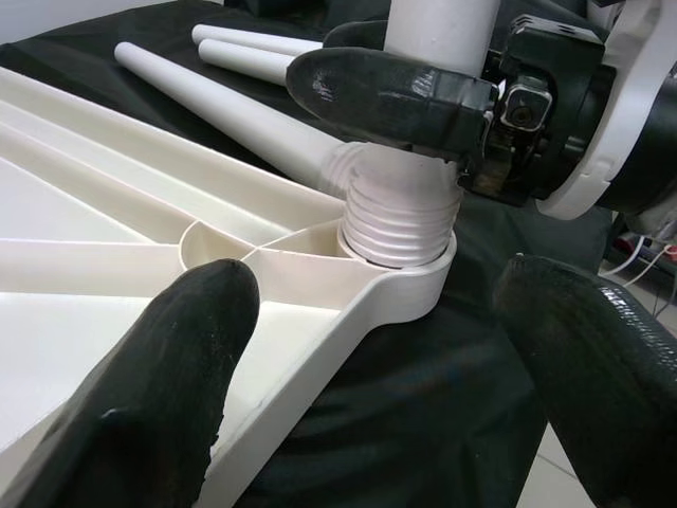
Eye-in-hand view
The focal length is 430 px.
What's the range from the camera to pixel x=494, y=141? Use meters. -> Looks like 0.135 meters.
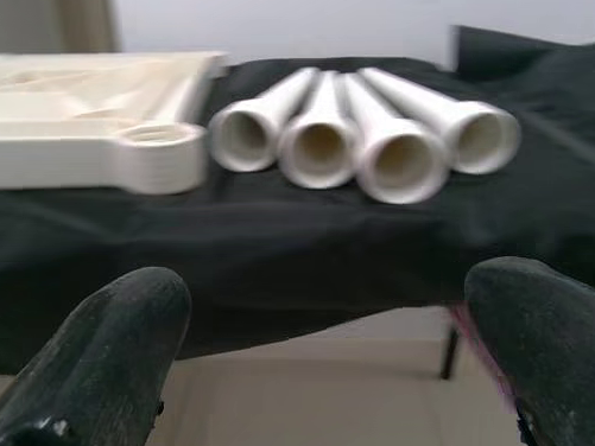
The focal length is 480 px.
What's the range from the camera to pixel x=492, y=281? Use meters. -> Looks like 0.093 meters.
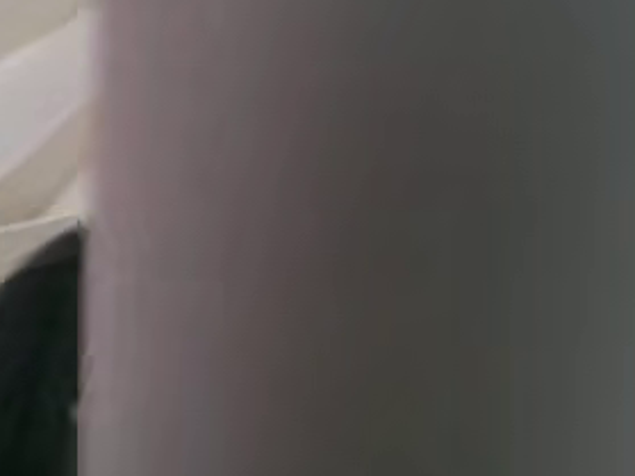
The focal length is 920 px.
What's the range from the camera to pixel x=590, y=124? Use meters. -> Looks like 0.048 meters.
